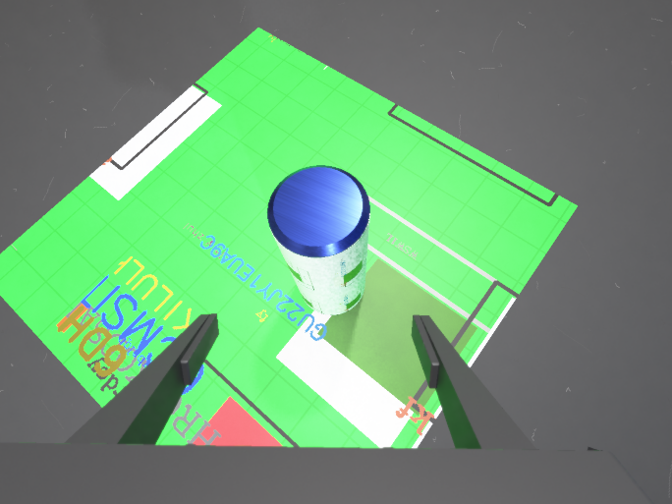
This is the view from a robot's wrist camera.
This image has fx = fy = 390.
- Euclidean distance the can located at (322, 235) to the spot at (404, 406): 162 millimeters.
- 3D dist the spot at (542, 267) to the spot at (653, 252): 90 millimeters.
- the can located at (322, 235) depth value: 189 millimeters.
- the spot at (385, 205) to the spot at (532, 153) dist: 144 millimeters.
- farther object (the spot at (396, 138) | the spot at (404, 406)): The spot at (396, 138).
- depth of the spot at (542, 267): 318 millimeters.
